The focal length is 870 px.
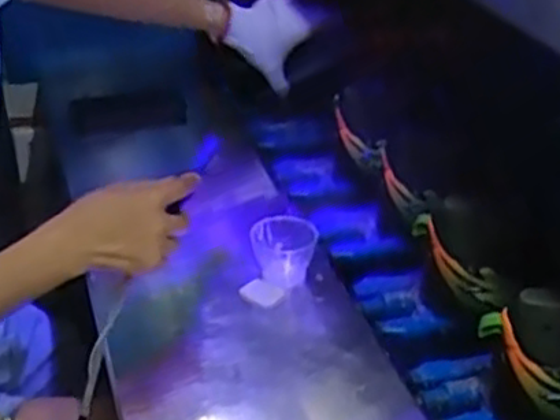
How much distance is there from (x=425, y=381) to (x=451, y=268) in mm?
106

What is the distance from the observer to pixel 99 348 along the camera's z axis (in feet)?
2.359

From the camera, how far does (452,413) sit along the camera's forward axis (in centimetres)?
71.9

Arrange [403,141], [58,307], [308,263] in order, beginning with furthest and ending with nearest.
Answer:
[58,307] → [403,141] → [308,263]

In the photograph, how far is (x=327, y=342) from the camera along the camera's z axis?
0.745 meters

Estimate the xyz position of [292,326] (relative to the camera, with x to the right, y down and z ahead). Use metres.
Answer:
(0.011, 0.104, 0.772)

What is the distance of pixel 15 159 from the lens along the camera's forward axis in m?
1.199

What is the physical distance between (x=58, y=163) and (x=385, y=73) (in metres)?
0.486

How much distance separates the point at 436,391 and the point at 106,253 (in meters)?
0.302

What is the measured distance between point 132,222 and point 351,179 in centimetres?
36.6

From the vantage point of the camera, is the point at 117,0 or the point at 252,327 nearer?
the point at 252,327

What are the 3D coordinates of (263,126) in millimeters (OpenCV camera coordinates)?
(-21, -109, 1138)

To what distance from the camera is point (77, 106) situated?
1.137 metres

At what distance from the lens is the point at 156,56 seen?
1.193 m

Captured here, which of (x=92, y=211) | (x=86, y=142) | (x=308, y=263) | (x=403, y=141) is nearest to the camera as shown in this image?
(x=92, y=211)

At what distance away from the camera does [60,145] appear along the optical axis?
1.182 metres

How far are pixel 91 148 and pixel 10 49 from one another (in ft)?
0.567

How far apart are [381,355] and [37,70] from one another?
2.165 ft

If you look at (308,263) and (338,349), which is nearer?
(338,349)

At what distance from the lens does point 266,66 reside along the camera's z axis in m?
1.055

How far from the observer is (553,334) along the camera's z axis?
2.172ft

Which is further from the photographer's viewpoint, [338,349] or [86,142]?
[86,142]

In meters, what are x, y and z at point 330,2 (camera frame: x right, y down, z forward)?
(0.060, -0.245, 1.034)
